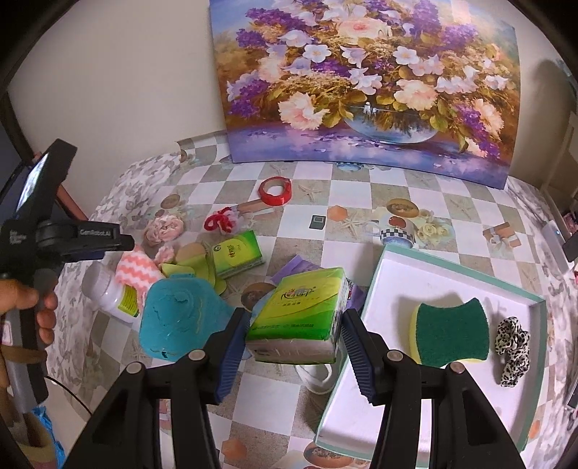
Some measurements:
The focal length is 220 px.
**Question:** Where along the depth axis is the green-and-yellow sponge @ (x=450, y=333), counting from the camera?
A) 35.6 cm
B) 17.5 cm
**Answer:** B)

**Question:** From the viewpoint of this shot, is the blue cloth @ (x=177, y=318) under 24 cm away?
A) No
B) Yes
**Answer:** B)

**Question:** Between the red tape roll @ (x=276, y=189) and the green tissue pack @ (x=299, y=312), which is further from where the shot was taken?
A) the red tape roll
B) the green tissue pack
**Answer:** A)

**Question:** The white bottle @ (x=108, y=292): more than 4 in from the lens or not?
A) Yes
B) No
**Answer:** A)

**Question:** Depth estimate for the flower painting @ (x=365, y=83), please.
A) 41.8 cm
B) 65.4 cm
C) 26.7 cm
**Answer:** C)

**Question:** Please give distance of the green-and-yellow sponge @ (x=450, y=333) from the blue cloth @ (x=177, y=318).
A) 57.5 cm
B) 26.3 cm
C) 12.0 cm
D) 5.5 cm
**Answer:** B)

